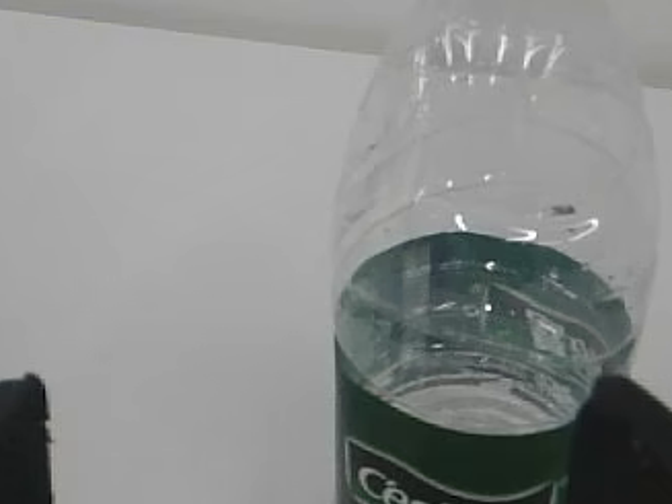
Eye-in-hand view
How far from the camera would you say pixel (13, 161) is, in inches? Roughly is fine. About 16 in.
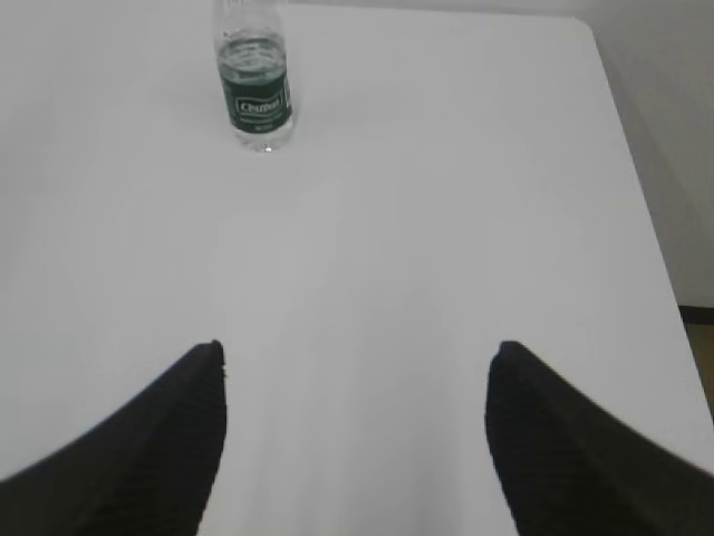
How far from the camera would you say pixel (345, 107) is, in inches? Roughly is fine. About 22 in.
